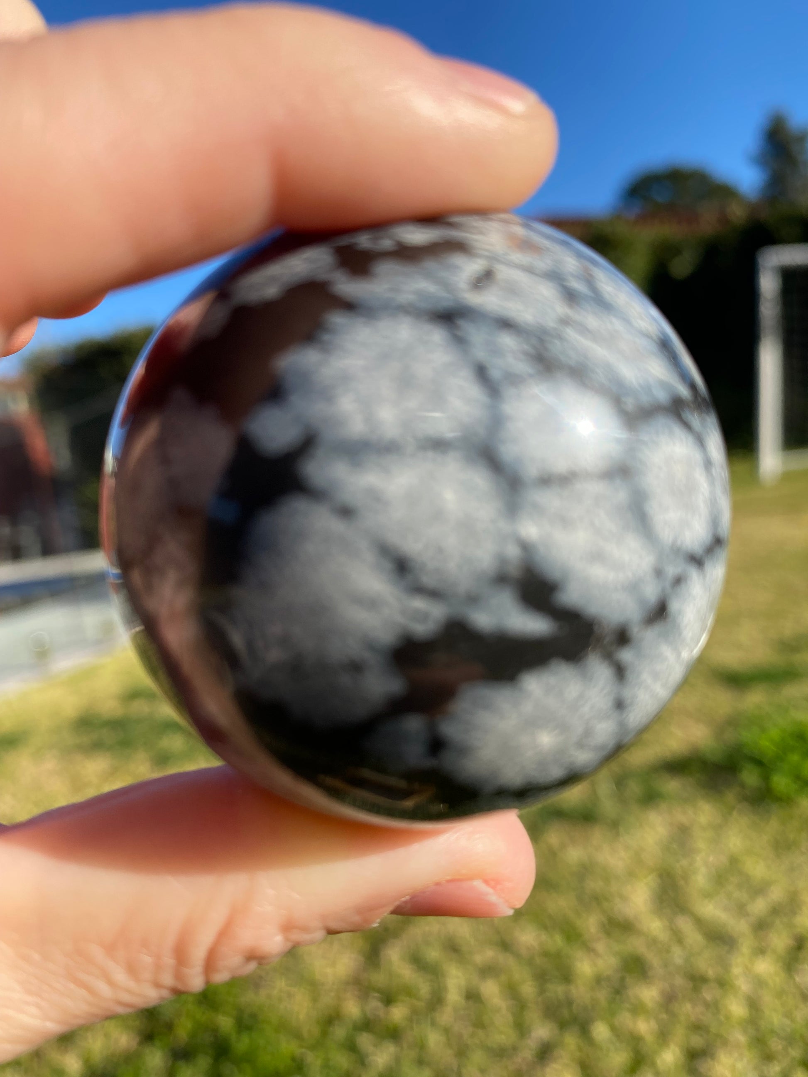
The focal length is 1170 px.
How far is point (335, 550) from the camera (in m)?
0.101
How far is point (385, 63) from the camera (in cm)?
10.7
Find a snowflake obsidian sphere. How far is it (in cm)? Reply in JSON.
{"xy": [418, 513], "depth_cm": 10.1}
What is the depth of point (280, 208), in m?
0.110
